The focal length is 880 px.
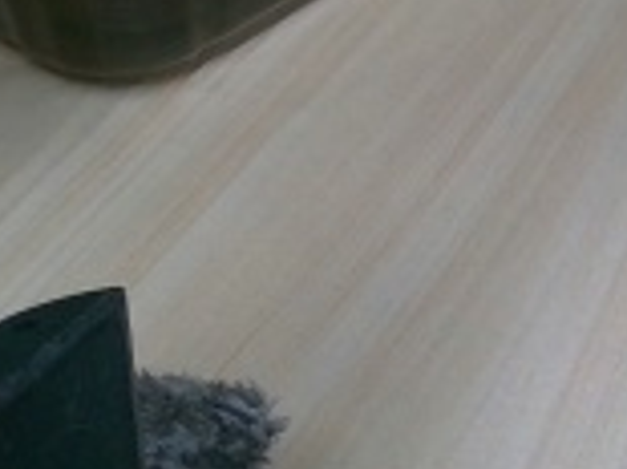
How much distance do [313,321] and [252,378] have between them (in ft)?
0.054

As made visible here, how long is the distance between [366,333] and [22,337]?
9.6cm

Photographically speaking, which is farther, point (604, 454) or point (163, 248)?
point (163, 248)

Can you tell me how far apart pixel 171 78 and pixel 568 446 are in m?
0.124

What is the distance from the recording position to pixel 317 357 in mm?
168

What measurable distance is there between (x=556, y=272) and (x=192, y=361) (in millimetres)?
76

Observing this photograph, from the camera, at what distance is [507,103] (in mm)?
212

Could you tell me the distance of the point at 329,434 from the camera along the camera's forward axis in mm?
158

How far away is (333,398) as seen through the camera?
163 millimetres

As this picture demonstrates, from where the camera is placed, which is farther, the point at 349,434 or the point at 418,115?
the point at 418,115

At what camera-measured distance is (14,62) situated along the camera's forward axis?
0.712 feet

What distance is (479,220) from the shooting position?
0.621 ft

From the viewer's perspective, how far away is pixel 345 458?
155 millimetres

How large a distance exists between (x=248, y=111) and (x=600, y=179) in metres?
0.083

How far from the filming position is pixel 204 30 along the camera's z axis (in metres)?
0.210

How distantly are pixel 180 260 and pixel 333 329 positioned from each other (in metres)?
0.034

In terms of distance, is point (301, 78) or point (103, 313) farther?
point (301, 78)

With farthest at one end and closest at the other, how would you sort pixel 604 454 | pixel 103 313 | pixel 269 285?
pixel 269 285 → pixel 604 454 → pixel 103 313

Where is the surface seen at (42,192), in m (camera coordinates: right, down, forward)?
(-0.054, -0.008, 0.193)

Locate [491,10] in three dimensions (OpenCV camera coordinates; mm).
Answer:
(48, -60, 234)

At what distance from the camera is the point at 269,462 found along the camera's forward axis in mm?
155

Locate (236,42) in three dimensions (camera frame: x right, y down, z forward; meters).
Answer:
(-0.018, -0.047, 0.223)

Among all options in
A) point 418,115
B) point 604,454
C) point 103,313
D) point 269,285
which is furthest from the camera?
point 418,115
